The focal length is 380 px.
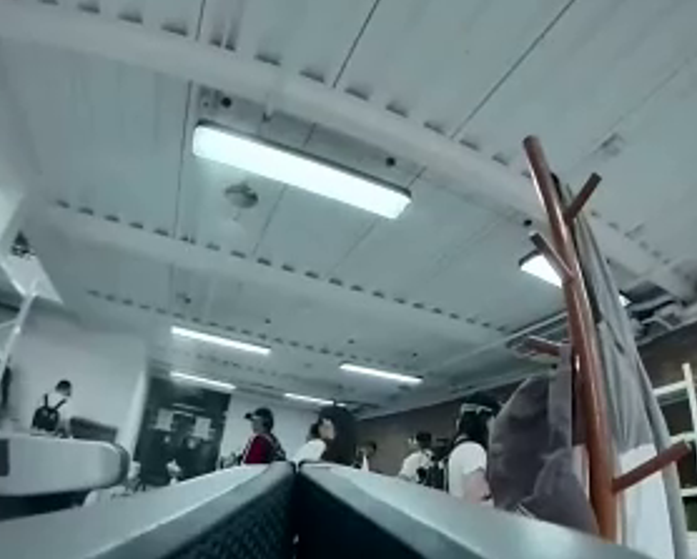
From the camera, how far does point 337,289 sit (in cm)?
369.0

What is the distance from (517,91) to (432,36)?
1.796ft

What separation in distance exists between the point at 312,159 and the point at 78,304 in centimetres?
392.6

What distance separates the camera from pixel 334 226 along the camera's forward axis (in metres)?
2.89

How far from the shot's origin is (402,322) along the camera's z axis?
4.10m

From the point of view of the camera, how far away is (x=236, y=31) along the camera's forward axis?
1.54 meters

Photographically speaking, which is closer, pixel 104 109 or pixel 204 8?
pixel 204 8

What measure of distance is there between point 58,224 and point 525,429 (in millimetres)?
3766

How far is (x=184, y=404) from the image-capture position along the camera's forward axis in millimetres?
4492

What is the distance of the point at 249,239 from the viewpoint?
311.7cm

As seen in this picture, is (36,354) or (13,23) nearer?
(13,23)

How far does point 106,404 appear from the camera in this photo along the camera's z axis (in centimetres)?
407.1

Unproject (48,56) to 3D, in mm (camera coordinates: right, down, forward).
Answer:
(-1673, -1271, 1550)

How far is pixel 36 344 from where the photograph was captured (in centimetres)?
386.5

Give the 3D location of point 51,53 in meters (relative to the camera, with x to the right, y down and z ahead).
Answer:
(-1.644, -1.274, 1.538)

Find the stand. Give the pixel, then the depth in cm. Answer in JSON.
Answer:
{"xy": [580, 327], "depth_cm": 47.1}

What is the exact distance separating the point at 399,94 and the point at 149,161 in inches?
68.09

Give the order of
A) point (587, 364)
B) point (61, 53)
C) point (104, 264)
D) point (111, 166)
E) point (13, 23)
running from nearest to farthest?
1. point (587, 364)
2. point (13, 23)
3. point (61, 53)
4. point (111, 166)
5. point (104, 264)
